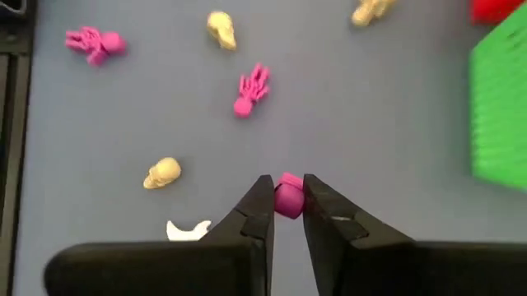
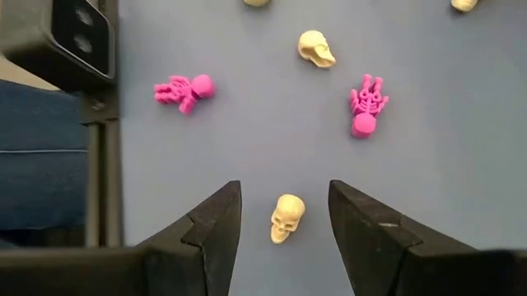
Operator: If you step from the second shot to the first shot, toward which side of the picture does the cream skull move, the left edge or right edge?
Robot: left edge
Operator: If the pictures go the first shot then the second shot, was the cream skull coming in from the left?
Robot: yes
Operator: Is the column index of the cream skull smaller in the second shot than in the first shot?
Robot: no
